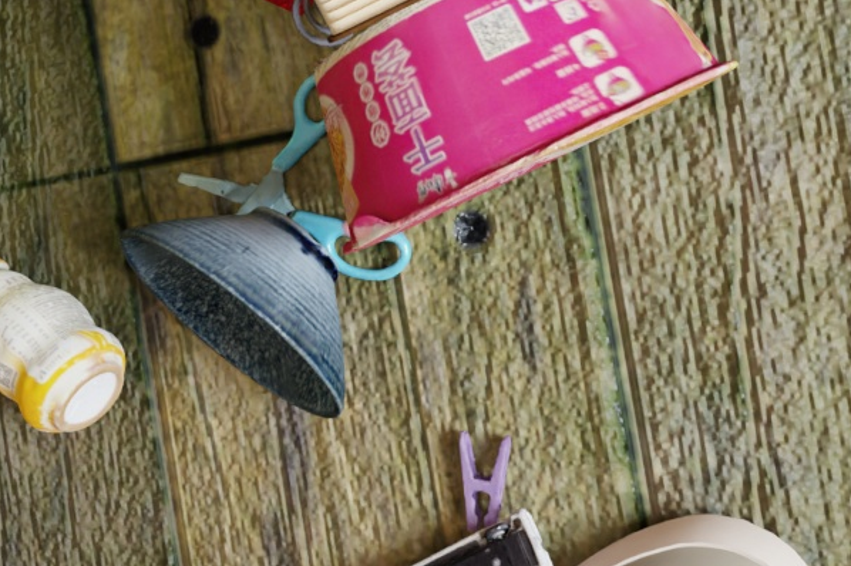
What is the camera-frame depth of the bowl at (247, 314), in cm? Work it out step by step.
Opposite edges: (130, 228), (338, 416)
Physical span across the view ~ 13.6 cm
Apparent span = sqrt((338 - 130)**2 + (416 - 228)**2) = 280 px
Focal length ~ 1310 px
Distance from the camera = focal length * physical span / apparent span = 1310 * 13.6 / 280 = 63.6 cm
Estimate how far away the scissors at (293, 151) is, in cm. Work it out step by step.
Opposite edges: (293, 104), (410, 260)
Physical span across the view ~ 10.0 cm
Apparent span = sqrt((410 - 293)**2 + (260 - 104)**2) = 195 px
Distance from the camera = focal length * physical span / apparent span = 1310 * 10.0 / 195 = 67.2 cm
